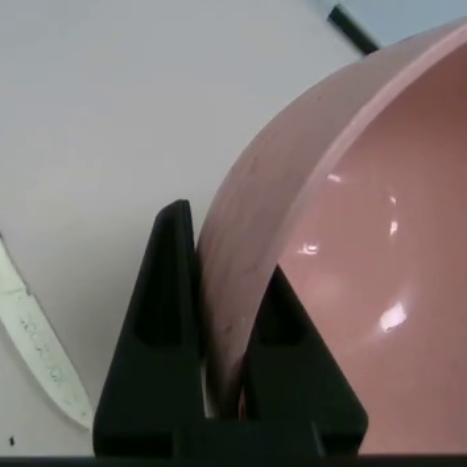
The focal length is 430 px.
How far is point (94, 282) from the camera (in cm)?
34.8
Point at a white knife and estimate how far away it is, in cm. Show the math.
Location: (13, 302)
Opposite edges: (0, 319), (34, 299)
Size in pixels = √((34 − 0)² + (319 − 299)²) = 39 px
True size ≈ 2.7 cm
Depth = focal length × true size / size in pixels = 430 × 2.7 / 39 = 29.8 cm
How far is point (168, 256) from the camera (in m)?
0.100
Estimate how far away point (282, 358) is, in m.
0.075
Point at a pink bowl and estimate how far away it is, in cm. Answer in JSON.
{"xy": [409, 186], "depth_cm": 14.5}
